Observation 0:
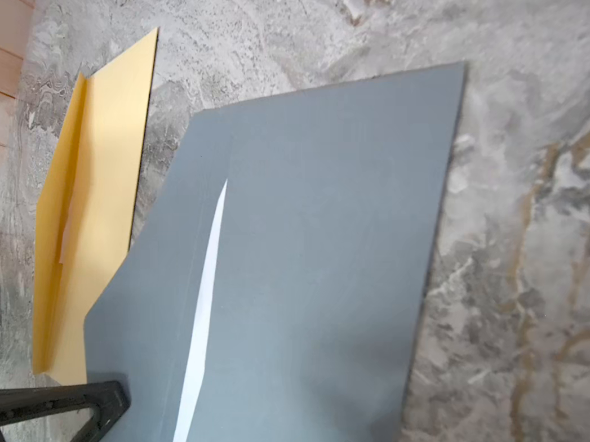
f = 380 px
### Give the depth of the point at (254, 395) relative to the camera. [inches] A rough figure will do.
5

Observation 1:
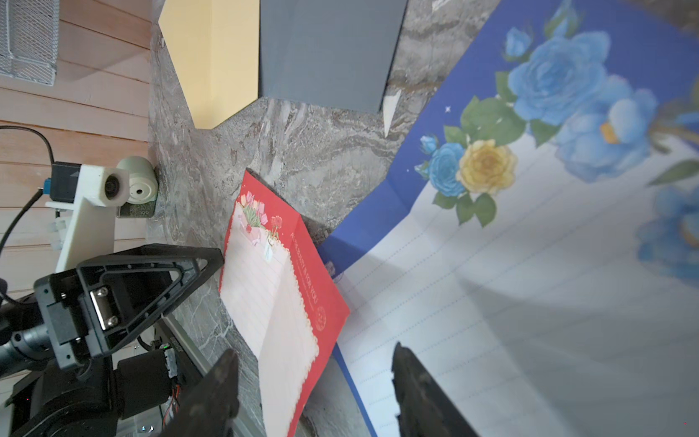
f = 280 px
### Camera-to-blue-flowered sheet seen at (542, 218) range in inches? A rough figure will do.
4

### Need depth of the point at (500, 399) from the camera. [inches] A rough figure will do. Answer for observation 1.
4

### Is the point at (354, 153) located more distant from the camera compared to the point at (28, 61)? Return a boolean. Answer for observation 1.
false

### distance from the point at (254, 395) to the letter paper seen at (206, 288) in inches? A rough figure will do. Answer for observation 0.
2

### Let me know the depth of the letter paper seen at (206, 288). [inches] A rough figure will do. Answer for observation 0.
7

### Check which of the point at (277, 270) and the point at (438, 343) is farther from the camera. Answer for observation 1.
point at (277, 270)

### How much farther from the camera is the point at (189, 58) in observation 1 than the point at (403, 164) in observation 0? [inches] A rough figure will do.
6

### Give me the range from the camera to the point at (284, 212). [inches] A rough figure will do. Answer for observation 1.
8

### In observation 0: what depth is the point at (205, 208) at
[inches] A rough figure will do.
7

